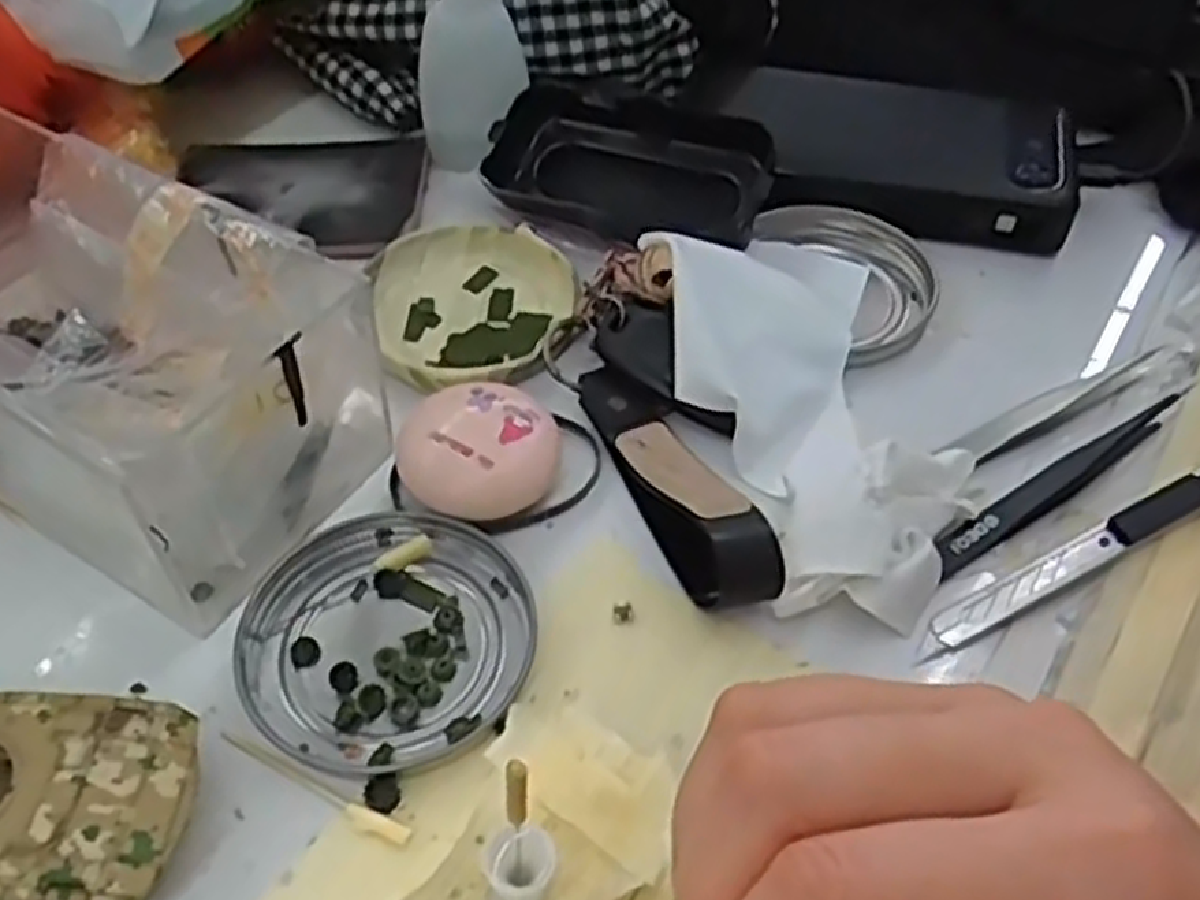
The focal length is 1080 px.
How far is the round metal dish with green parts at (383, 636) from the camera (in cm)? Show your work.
Edge pixels: (234, 644), (536, 644)
True size ≈ 8.4 cm
Size in the image = 536 - 234 = 302 px
Depth = focal length × true size / size in the image = 1080 × 8.4 / 302 = 30.0 cm
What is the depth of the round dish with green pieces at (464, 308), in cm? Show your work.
Edge pixels: (373, 302), (577, 302)
True size ≈ 7.3 cm
Size in the image = 577 - 373 = 204 px
Depth = focal length × true size / size in the image = 1080 × 7.3 / 204 = 38.6 cm
